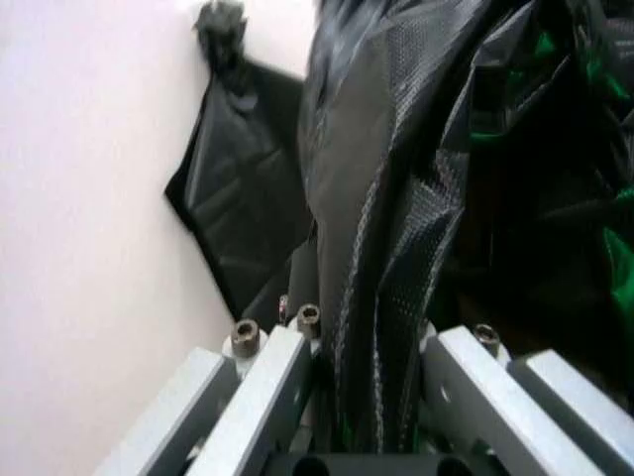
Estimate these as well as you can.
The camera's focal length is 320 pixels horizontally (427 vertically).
Query: From this vantage point, how far off is point (57, 283)?
Result: Close to 14.0 inches.
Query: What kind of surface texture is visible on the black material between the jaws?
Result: It has a fine, dotted, embossed texture.
Query: Tell me the distance from the viewpoint to the point seen at (243, 188).
Result: 18.1 inches or so.
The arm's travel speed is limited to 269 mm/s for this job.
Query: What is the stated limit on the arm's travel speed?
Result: The limit is 269 mm/s.
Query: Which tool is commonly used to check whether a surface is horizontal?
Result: A spirit level.
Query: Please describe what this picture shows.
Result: The picture shows a gripper with silver metal jaws around crumpled, textured black sheet-like material, with more black material behind it against a pale background.
